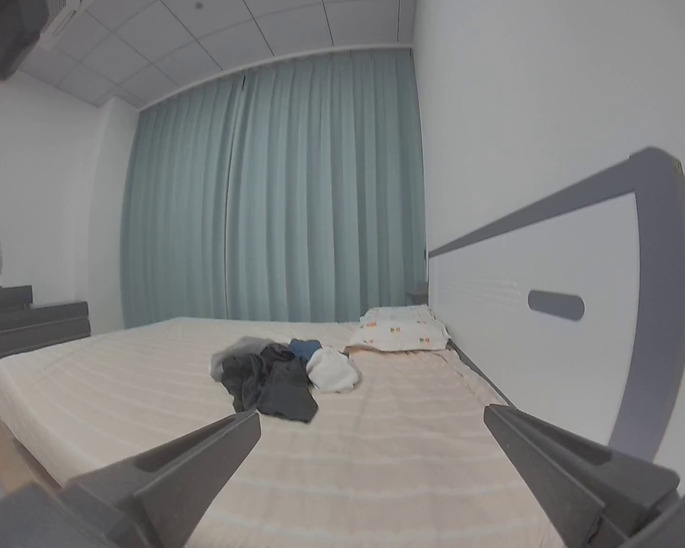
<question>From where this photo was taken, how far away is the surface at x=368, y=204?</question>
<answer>About 192.0 centimeters.</answer>
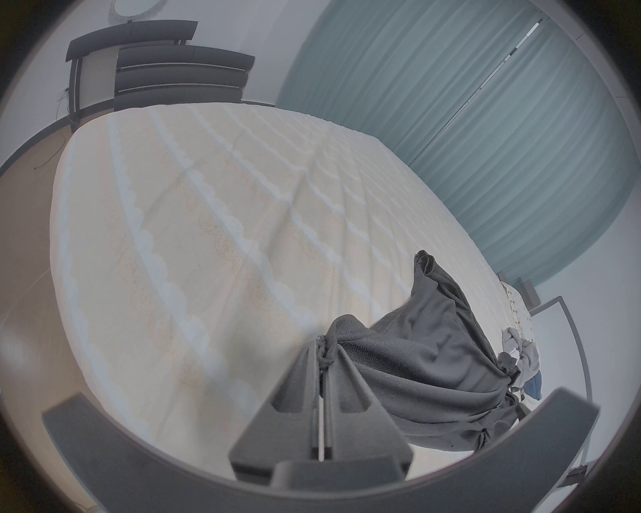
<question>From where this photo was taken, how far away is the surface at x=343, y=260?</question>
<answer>About 20.0 centimeters.</answer>
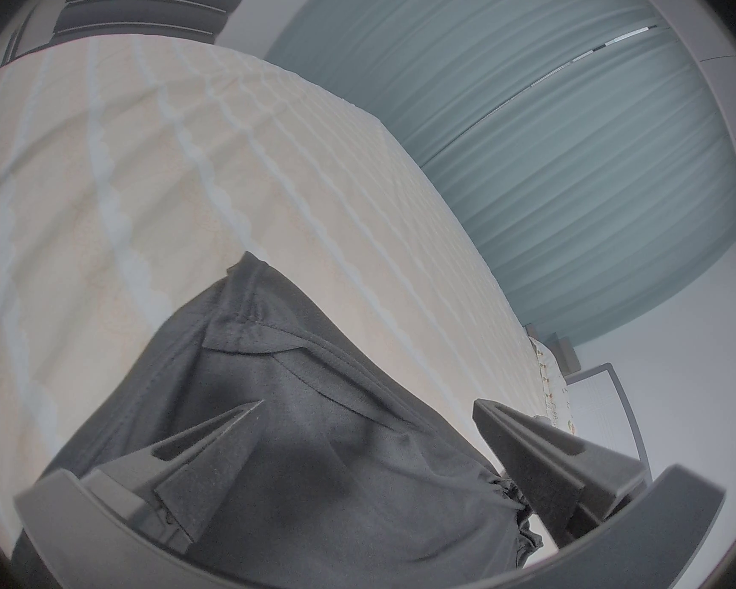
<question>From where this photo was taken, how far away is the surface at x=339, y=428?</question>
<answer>About 11.9 centimeters.</answer>
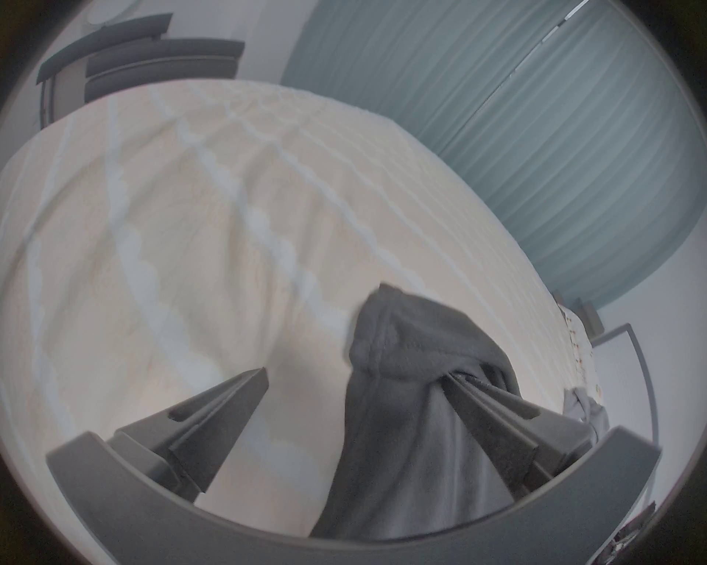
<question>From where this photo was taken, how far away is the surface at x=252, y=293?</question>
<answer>About 9.0 centimeters.</answer>
